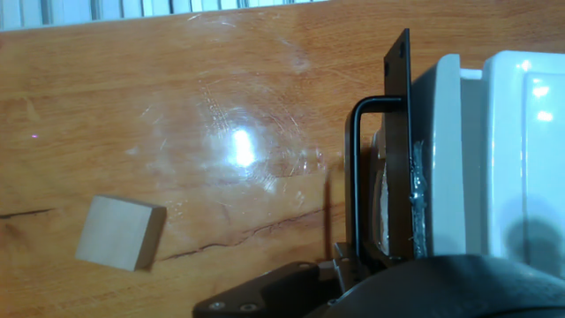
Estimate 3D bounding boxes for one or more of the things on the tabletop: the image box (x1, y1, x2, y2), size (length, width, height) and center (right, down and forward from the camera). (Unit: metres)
wooden block: [75, 195, 166, 271]; [0.051, 0.051, 0.051]; [-0.128, 0.059, 0.333] m

